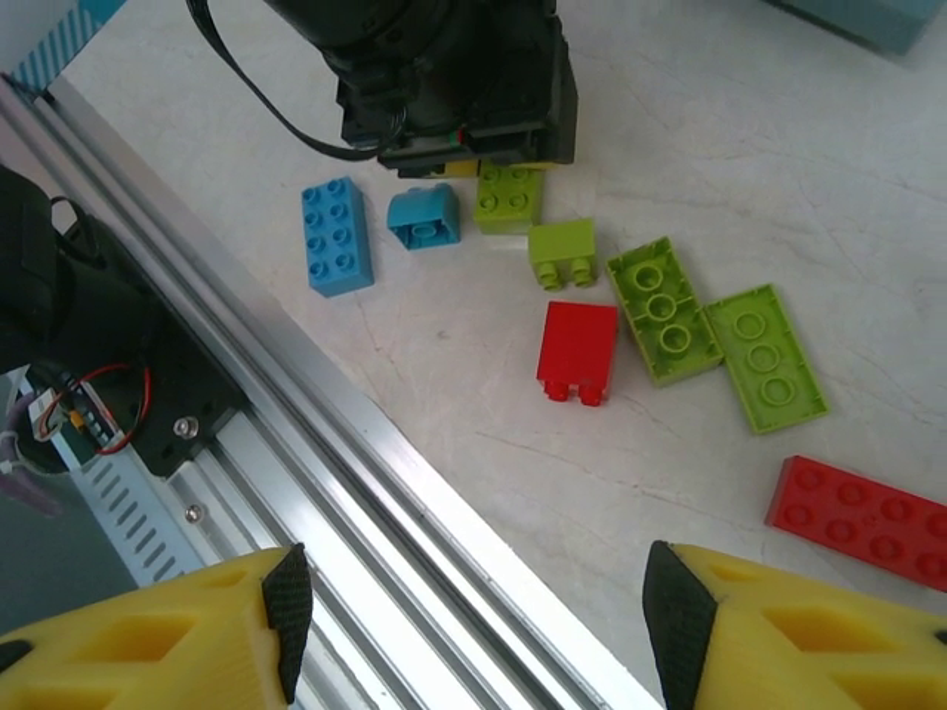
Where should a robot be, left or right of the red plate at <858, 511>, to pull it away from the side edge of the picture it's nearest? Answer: Left.
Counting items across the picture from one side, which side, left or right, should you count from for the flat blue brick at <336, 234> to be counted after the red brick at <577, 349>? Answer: Right.
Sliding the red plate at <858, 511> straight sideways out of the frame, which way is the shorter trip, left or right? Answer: Right.
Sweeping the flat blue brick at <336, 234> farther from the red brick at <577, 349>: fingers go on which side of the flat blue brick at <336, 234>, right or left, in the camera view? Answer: Right.
